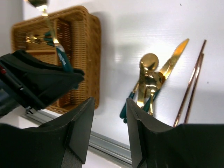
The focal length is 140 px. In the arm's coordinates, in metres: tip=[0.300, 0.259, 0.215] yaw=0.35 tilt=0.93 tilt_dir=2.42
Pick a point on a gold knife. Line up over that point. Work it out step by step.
Gold knife: at (175, 57)
Where the gripper would land: (155, 86)
Gap right in the picture: about 0.032 m
Gap up in the picture: about 0.060 m
Picture right, in the arm's axes = (cos(yaw), sin(yaw)) = (cos(0.35), sin(0.35)) = (0.939, 0.343)
Picture up, in the arm's axes = (-sin(yaw), cos(yaw)) = (-0.343, 0.939)
Move = gap right * picture right + gap up * picture up = 0.032 * (0.939, 0.343) + 0.060 * (-0.343, 0.939) = (0.009, 0.067) m
Goal = tip + move = (0.300, 0.259) + (0.009, 0.067) = (0.309, 0.326) m
Distance to move = sqrt(0.009^2 + 0.067^2) = 0.068 m
Already lined up (within 0.02 m)? 0.068 >= 0.02, so no
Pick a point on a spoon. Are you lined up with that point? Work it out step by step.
Spoon: at (149, 64)
Where the gripper would land: (155, 86)
Gap right in the picture: about -0.023 m
Gap up in the picture: about 0.046 m
Picture right, in the arm's axes = (cos(yaw), sin(yaw)) = (cos(0.35), sin(0.35)) = (0.939, 0.343)
Picture up, in the arm's axes = (-sin(yaw), cos(yaw)) = (-0.343, 0.939)
Move = gap right * picture right + gap up * picture up = -0.023 * (0.939, 0.343) + 0.046 * (-0.343, 0.939) = (-0.037, 0.035) m
Goal = tip + move = (0.300, 0.259) + (-0.037, 0.035) = (0.263, 0.294) m
Distance to move = sqrt((-0.037)^2 + 0.035^2) = 0.051 m
Lined up (within 0.02 m)? 0.051 >= 0.02, so no
